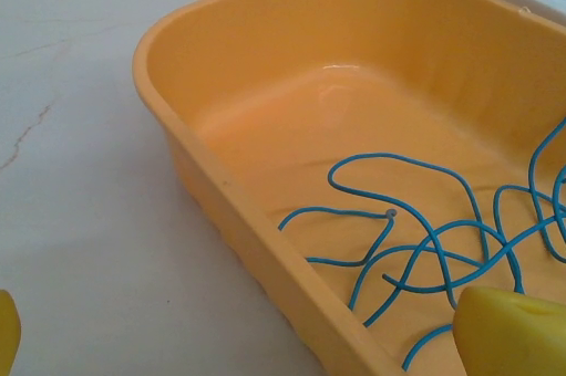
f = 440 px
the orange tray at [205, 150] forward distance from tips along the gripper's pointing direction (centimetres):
5.0
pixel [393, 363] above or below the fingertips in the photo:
below
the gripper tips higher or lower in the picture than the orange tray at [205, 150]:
lower
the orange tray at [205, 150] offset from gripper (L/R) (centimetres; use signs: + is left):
0.9
